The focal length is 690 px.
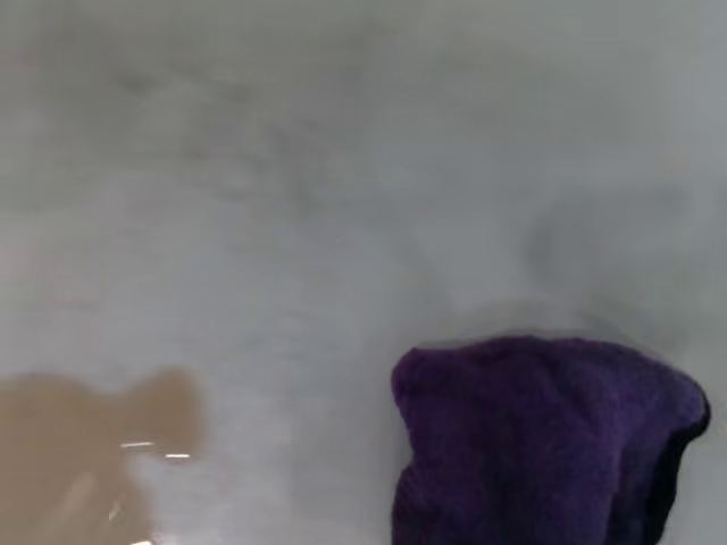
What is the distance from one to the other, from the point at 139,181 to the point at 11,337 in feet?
0.223

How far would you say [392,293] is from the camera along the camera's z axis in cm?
21.1

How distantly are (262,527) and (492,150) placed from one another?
0.138 metres

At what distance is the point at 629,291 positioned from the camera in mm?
213

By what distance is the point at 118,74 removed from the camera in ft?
0.790

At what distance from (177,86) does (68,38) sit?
0.048 m

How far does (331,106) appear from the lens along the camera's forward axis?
8.50 inches

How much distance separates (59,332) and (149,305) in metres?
0.033

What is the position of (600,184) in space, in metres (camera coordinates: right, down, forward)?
(0.071, -0.028, 0.214)

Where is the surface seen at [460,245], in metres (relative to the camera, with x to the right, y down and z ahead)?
(0.028, -0.009, 0.211)

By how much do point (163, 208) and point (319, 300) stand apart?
0.063 m

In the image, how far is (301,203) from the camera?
217 millimetres

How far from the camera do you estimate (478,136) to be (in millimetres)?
214

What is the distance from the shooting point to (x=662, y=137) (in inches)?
8.53

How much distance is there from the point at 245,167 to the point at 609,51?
0.394 ft

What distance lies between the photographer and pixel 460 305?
0.690ft

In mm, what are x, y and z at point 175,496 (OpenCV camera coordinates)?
(-62, 71, 221)

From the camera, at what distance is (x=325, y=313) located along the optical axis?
0.706 feet
